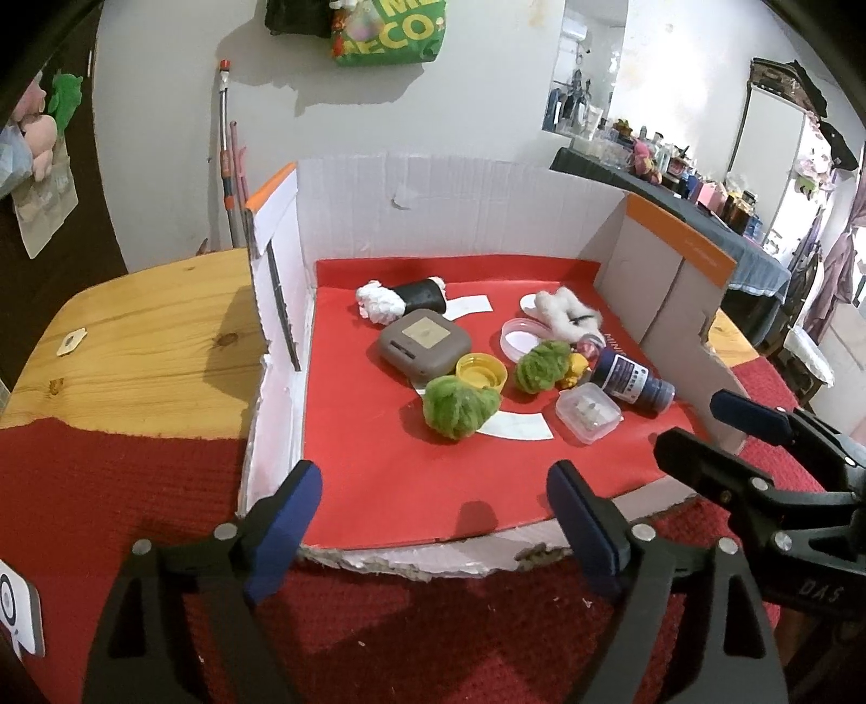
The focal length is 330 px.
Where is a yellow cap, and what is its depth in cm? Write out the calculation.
Pixel: (480, 370)
Opposite edges: (457, 362), (507, 378)
Size in the image = sqrt((507 - 457)**2 + (378 - 362)**2) = 52 px
Physical size ~ 3.1 cm
Distance from the camera = focal length * physical size / size in the image = 330 * 3.1 / 52 = 19.7 cm
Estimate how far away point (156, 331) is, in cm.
21.8
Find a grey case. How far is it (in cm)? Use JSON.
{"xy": [425, 347], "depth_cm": 19.2}
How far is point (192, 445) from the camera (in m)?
0.155
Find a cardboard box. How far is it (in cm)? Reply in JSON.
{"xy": [460, 201], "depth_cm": 22.7}
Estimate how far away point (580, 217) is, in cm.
24.4
